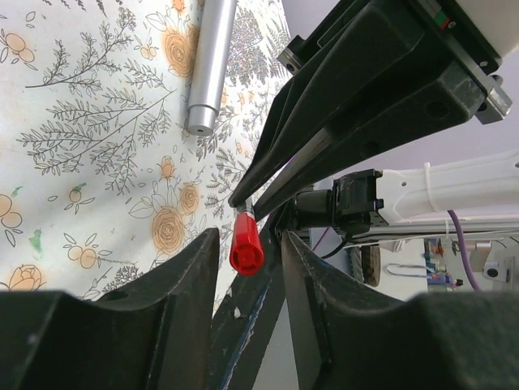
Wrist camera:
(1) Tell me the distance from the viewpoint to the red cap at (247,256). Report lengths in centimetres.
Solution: Estimated at 12 cm.
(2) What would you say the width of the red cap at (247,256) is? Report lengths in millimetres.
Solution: It's about 11 mm across.
